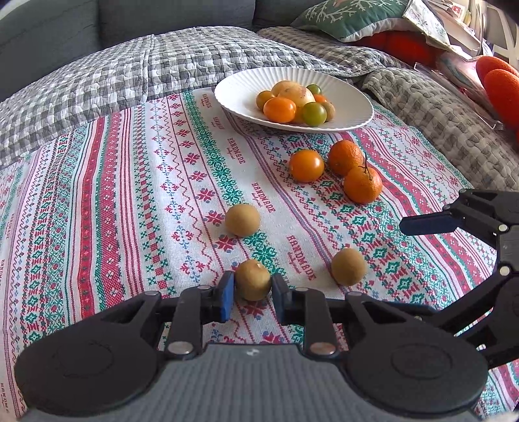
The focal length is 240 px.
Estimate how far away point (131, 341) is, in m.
0.06
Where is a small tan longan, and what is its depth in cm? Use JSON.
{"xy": [348, 264], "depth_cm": 16.1}
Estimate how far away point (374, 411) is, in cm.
3.6
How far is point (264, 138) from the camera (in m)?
0.27
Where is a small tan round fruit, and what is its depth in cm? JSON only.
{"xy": [251, 274], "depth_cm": 15.1}
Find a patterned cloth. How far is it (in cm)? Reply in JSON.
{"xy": [114, 211], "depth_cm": 20.1}
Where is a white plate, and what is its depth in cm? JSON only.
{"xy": [236, 93], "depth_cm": 30.3}
